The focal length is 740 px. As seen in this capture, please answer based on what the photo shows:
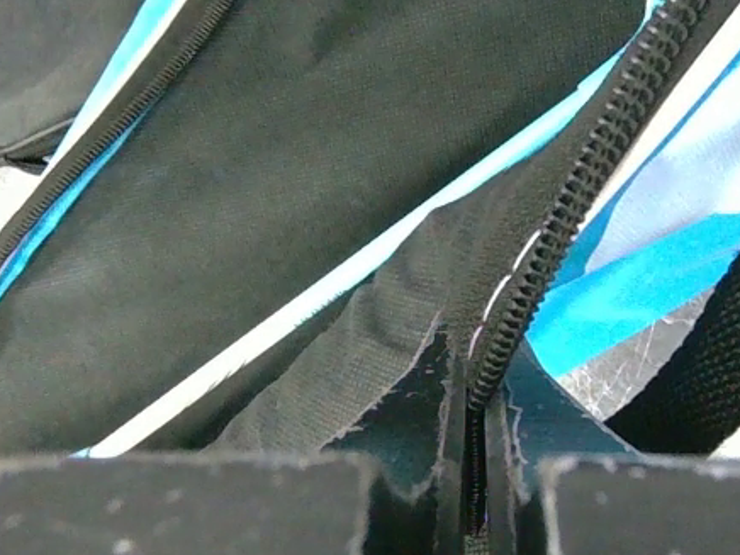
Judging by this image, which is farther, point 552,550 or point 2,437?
point 2,437

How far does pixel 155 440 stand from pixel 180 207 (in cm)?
7.8

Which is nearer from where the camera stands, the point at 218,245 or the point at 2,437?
the point at 218,245

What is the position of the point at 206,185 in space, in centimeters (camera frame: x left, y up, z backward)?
(5.1, 3.0, -24.3)

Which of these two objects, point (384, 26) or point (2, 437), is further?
point (2, 437)

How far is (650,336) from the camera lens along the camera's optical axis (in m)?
0.257

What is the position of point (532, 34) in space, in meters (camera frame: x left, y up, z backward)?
(-0.047, 0.070, -0.204)

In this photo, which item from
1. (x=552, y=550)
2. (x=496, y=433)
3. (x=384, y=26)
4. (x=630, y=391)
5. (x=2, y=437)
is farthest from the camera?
(x=2, y=437)

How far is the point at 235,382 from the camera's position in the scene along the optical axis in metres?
0.242

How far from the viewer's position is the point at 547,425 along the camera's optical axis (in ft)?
0.279

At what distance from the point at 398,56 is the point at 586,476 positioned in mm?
198

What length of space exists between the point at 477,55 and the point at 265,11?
0.207 feet

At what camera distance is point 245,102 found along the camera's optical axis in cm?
23.2

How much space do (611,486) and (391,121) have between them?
19.8 centimetres

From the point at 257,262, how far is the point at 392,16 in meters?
0.089

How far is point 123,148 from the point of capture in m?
0.242

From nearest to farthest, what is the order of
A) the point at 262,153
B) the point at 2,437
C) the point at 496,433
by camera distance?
the point at 496,433 → the point at 262,153 → the point at 2,437

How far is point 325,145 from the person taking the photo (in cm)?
23.1

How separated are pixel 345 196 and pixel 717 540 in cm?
20.6

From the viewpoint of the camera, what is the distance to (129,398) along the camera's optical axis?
0.270m

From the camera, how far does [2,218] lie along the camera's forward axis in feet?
1.161

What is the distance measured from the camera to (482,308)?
113 millimetres

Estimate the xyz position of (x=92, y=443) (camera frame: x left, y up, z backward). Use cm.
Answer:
(9.6, -5.8, -28.0)
